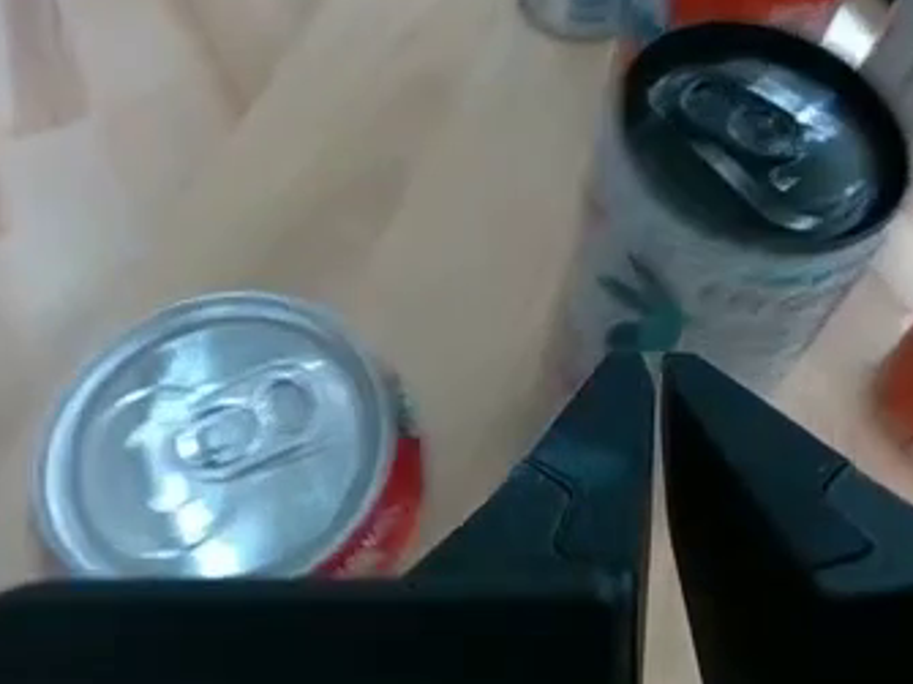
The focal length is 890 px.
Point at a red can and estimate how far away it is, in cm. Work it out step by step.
Location: (227, 442)
Edge pixels: (44, 434), (412, 434)
Size in the image = 412 - 44 = 368 px
True size ≈ 5.9 cm
Depth = focal length × true size / size in the image = 890 × 5.9 / 368 = 14.3 cm
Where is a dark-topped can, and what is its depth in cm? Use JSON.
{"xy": [745, 173], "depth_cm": 15.1}
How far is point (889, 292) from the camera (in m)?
0.393
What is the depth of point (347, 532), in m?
0.139
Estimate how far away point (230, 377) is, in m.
0.150
